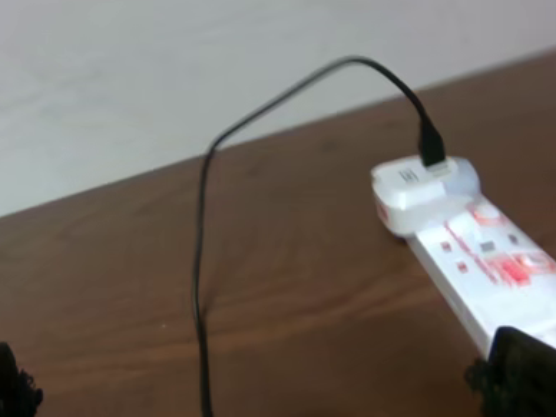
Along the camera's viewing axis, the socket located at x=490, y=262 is 30.0 centimetres out.
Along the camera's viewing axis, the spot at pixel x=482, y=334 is 26.8 centimetres out.
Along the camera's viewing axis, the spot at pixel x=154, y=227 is 49.2 centimetres out.
